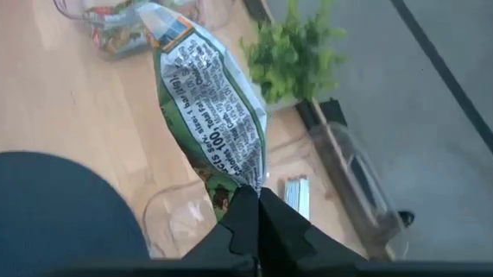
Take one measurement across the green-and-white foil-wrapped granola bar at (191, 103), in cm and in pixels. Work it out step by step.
Physical span ~ 3.3 cm
Edge pixels: (165, 120), (241, 73)
Span in the image = sqrt((241 - 165)**2 + (120 - 73)**2) = 89 px
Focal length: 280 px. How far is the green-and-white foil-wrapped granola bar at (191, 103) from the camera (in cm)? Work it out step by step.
Distance from the camera = focal length * physical span / span in the image = 280 * 3.3 / 89 = 10.4 cm
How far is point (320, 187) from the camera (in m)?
0.408
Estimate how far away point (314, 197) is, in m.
0.404
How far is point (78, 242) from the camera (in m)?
0.363
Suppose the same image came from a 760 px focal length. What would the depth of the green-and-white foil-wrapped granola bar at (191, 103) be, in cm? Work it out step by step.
Distance from the camera = focal length * physical span / span in the image = 760 * 3.3 / 89 = 28.2 cm
